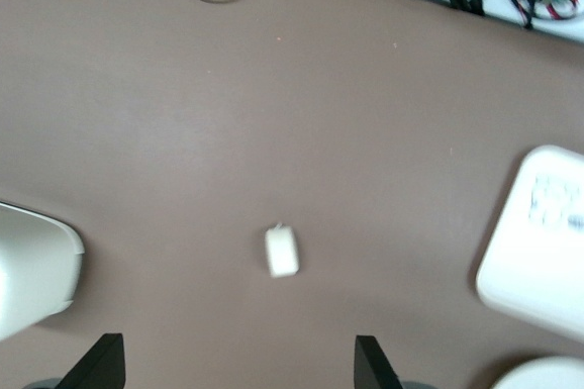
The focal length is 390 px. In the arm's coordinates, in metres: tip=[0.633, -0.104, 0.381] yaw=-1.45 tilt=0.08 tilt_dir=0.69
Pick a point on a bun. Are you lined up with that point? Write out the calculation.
Bun: pixel (281, 252)
Where the gripper would land: (268, 252)
Gap right in the picture ≈ 0.016 m
Gap up in the picture ≈ 0.000 m
Picture right, in the arm's axes = (cos(yaw), sin(yaw)) = (cos(-1.45), sin(-1.45)) = (0.121, -0.993)
Picture up, in the arm's axes = (-sin(yaw), cos(yaw)) = (0.993, 0.121)
Move = gap right × picture right + gap up × picture up = 0.016 × (0.121, -0.993) + 0.000 × (0.993, 0.121) = (0.002, -0.016) m
Goal = tip + move = (0.633, -0.104) + (0.002, -0.016) = (0.635, -0.120) m
Length of the move = √(0.002² + (-0.016)²) = 0.016 m
Lined up (within 0.02 m)? 0.016 < 0.02, so yes
